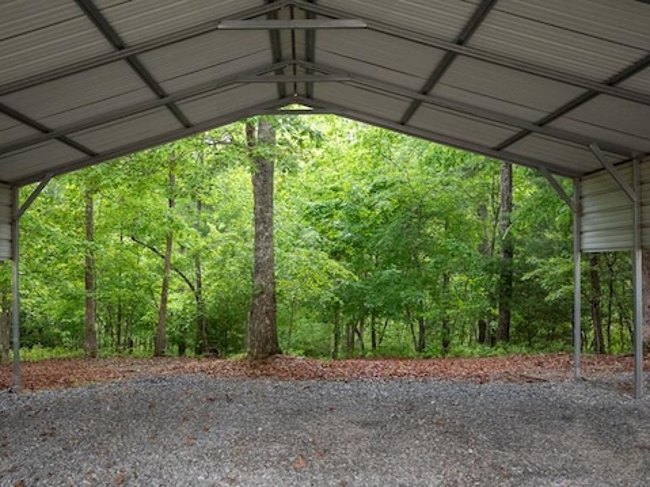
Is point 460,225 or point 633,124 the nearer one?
point 633,124

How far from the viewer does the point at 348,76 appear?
7.52 m

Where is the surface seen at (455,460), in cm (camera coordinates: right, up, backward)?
(127, -213, -523)

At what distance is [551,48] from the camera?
549 centimetres

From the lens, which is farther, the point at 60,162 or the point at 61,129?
the point at 60,162

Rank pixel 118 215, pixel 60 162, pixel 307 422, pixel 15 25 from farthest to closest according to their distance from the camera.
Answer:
pixel 118 215 > pixel 60 162 > pixel 307 422 > pixel 15 25

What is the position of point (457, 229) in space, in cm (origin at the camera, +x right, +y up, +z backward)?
(357, 37, -1440)

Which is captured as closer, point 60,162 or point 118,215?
point 60,162

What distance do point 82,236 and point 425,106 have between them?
9414mm

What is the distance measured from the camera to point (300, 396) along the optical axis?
784 cm

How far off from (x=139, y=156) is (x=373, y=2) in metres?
7.79

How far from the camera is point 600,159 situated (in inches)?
307

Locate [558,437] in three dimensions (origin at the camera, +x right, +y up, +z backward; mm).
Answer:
(2612, -2179, -6055)

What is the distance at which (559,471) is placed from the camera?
16.5ft

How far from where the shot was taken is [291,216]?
1436cm

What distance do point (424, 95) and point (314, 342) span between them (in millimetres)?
10354

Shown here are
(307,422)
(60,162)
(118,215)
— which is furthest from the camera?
(118,215)

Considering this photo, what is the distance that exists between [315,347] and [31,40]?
509 inches

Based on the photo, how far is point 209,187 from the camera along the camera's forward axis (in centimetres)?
1291

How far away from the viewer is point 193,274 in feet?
52.2

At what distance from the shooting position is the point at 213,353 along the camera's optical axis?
1473 cm

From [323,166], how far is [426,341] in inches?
258

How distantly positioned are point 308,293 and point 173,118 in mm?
6186
